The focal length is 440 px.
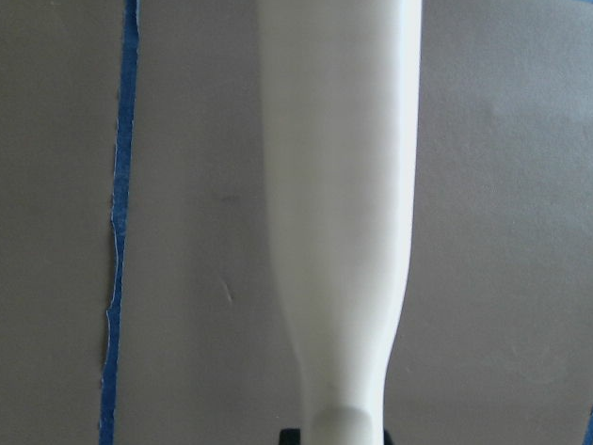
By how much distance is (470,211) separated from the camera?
0.33 m

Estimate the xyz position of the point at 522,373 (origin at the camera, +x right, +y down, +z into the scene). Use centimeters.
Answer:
(18.9, 12.6, 36.3)

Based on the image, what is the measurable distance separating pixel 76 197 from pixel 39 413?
16.1cm

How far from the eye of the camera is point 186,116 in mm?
285

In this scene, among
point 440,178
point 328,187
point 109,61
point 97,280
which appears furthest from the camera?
point 440,178

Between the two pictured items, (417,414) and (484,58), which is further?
(417,414)

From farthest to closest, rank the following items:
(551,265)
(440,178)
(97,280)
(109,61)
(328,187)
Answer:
1. (551,265)
2. (440,178)
3. (97,280)
4. (109,61)
5. (328,187)

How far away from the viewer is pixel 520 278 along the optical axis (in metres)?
0.34

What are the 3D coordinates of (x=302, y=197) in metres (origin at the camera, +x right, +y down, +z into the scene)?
(0.002, -0.008, 0.134)

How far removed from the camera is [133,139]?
0.28 meters

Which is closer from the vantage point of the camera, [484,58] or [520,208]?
[484,58]

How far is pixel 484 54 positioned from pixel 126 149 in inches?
9.97

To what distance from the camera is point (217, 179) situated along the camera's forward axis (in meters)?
0.30

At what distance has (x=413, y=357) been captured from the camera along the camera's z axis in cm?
34.5

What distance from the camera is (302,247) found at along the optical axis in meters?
0.13

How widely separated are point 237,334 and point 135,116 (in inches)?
6.60

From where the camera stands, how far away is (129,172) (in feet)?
0.94

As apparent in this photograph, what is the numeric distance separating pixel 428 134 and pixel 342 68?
19.3cm

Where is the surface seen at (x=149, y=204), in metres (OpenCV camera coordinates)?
(-0.099, -0.012, 0.293)

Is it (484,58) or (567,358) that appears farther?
(567,358)

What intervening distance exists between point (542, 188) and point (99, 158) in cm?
32.0

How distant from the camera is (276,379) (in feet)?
1.09

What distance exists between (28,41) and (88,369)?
22.0 centimetres
